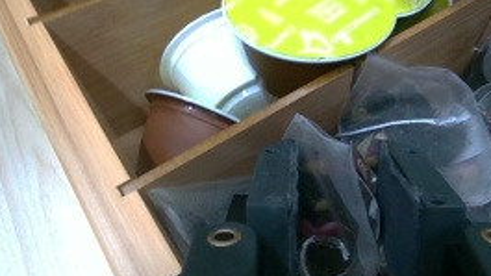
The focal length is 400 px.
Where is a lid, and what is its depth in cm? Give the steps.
Pixel: (308, 10)
Edge pixels: (223, 9), (393, 9)
Apparent size = 393 - 223 = 170 px
Physical size: about 5.1 cm
Distance from the camera = focal length * physical size / apparent size = 400 * 5.1 / 170 = 12.0 cm
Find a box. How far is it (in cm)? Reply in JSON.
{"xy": [88, 19], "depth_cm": 13.0}
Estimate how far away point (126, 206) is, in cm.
9.1
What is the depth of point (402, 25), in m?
0.148
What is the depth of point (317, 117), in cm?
12.2
